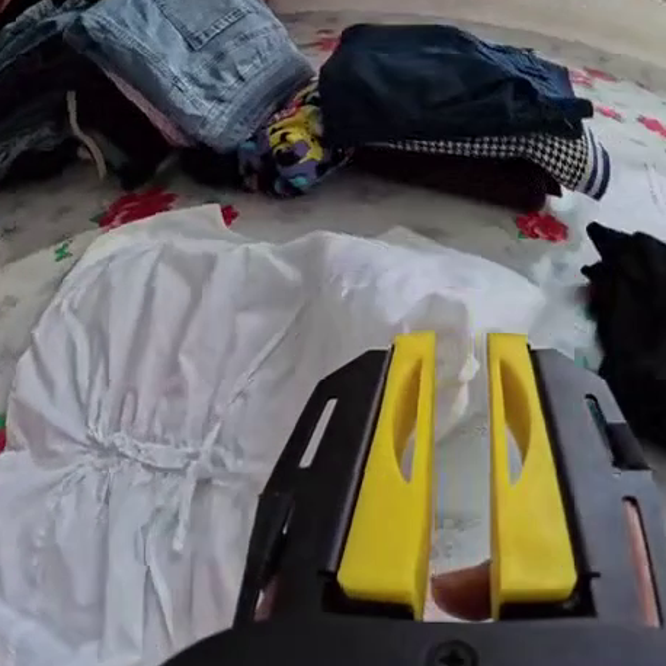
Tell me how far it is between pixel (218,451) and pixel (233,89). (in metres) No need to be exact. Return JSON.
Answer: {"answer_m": 0.55}
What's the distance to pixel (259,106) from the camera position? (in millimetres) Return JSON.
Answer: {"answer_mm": 630}
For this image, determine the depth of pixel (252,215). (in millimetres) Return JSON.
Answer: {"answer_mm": 604}
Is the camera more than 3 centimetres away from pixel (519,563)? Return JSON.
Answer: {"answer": true}
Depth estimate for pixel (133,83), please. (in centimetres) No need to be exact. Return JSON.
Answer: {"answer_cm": 54}
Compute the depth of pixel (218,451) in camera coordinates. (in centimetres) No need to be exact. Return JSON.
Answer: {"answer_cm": 37}
